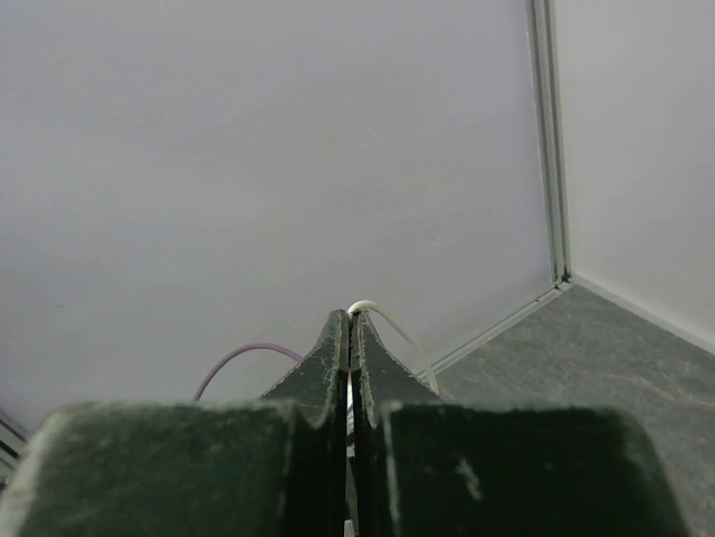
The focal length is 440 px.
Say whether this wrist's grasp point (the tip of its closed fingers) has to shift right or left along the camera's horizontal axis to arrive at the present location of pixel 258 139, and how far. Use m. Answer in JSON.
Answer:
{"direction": "left", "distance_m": 0.134}

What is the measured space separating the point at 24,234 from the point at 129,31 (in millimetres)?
281

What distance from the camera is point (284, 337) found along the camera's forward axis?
0.764m

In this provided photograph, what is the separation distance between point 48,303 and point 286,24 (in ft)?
1.612

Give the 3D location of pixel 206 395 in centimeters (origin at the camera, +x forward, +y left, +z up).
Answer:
(74.8, 25.7, -21.7)

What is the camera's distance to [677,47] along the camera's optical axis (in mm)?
571

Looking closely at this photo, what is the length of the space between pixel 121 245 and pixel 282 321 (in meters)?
0.277

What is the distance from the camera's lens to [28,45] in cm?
47.2

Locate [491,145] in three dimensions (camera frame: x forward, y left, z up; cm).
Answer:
(77.9, -24.2, 22.0)

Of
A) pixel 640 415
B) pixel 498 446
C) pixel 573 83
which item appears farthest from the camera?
pixel 573 83

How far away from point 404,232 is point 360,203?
0.358ft

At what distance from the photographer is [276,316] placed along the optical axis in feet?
2.428

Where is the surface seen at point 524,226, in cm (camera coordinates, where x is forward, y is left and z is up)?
(89.7, -34.8, 8.8)

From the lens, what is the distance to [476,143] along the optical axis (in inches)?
30.14

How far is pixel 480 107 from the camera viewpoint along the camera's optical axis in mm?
740

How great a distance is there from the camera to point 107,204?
22.32 inches

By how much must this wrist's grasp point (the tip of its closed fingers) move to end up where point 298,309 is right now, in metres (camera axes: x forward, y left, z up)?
(0.603, 0.095, -0.051)

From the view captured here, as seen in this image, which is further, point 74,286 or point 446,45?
point 446,45

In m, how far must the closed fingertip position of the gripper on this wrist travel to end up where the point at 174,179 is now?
0.520

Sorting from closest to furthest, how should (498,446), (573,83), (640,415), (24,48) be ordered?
(498,446) < (24,48) < (640,415) < (573,83)

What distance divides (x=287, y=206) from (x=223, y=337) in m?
0.240

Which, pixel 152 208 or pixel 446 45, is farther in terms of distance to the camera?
pixel 446 45

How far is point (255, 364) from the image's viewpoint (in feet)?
2.505

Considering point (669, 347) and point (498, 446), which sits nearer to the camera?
point (498, 446)

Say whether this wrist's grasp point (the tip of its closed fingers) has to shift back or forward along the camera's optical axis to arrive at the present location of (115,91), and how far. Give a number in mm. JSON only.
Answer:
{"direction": "forward", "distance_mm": 372}

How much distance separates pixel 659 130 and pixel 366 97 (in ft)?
1.435

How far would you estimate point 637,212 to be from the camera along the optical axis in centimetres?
74.3
